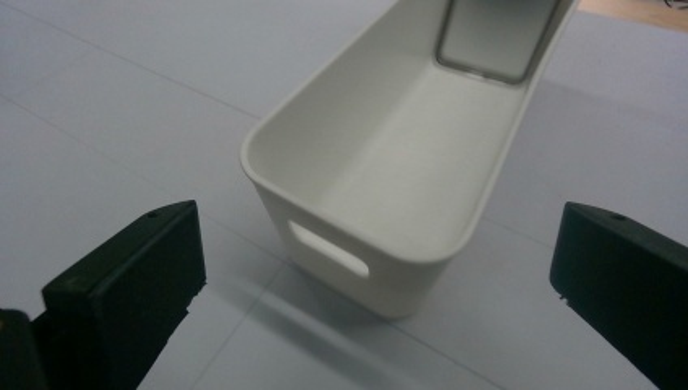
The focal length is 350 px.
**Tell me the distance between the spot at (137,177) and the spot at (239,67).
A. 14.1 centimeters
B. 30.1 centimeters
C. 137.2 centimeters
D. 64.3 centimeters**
A. 14.1 centimeters

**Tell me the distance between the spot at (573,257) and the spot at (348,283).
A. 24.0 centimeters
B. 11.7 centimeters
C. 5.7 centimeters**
B. 11.7 centimeters

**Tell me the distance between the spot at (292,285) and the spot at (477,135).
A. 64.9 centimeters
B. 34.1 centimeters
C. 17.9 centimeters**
C. 17.9 centimeters

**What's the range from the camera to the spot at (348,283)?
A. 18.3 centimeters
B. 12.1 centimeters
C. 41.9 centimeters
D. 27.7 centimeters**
A. 18.3 centimeters

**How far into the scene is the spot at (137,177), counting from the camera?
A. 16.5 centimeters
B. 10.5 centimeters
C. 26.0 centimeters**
C. 26.0 centimeters

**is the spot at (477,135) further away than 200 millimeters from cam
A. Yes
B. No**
A. Yes

